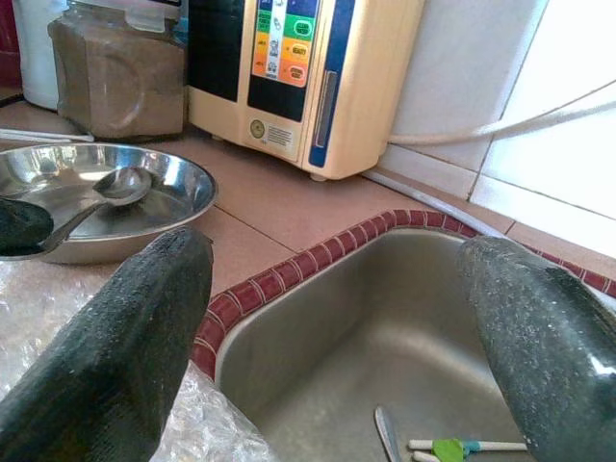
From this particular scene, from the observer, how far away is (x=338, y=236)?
1.068 ft

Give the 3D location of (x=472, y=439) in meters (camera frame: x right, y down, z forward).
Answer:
(0.151, 0.193, 0.343)

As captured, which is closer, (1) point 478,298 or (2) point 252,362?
(1) point 478,298

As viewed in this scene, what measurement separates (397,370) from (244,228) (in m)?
0.22

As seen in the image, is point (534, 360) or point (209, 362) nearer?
point (534, 360)

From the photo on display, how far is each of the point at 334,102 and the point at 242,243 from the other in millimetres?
160

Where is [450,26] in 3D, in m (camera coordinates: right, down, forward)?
(0.163, -0.222, 0.427)

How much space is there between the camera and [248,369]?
260 millimetres

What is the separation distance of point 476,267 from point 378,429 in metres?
0.30

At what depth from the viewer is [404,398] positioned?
1.211 feet

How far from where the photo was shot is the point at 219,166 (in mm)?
415

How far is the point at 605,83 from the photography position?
1.173ft

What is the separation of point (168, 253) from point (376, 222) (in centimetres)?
30.3

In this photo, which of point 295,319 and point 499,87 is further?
point 499,87

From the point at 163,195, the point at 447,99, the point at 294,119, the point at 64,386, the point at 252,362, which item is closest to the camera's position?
the point at 64,386

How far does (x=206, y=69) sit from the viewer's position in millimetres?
428

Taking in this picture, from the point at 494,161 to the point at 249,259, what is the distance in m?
0.32

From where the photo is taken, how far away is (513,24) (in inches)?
15.45

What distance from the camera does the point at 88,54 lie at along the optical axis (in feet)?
1.21

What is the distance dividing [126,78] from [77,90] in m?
0.06

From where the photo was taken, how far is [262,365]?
0.28 meters

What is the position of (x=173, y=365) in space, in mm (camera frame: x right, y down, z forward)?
(-25, 27, 73)

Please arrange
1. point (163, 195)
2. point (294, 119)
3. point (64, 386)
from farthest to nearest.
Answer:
point (294, 119) → point (163, 195) → point (64, 386)
